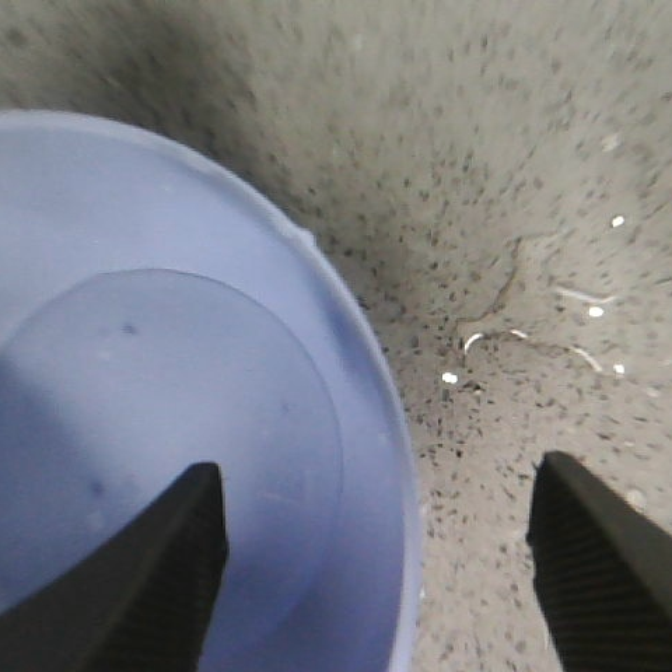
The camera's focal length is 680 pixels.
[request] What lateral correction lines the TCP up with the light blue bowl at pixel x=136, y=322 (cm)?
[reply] left: 6.9 cm
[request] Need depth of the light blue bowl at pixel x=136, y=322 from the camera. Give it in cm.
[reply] about 19.4 cm
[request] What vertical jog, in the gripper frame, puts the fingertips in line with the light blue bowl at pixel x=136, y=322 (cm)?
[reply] up: 0.3 cm
